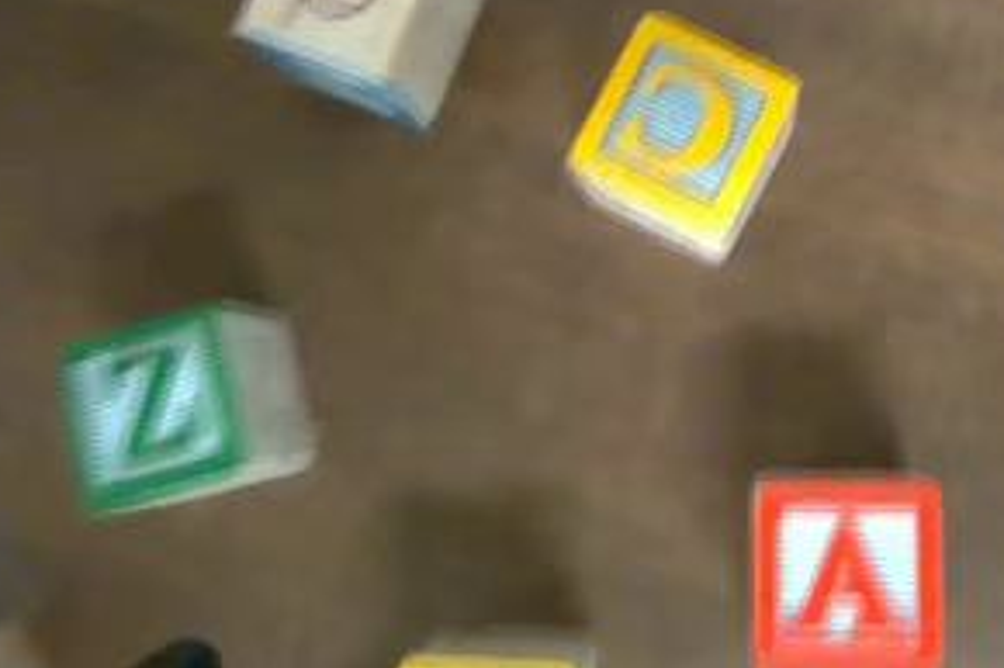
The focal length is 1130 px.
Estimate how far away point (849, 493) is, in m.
0.186
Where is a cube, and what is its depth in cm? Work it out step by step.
Location: (185, 389)
Opposite edges: (71, 434), (300, 377)
Apparent span = sqrt((300 - 71)^2 + (434 - 377)^2) = 236 px
Physical span: about 4.1 cm
Distance = focal length * physical span / apparent span = 1130 * 4.1 / 236 = 19.6 cm
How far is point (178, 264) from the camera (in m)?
0.233
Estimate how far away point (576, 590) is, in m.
0.220
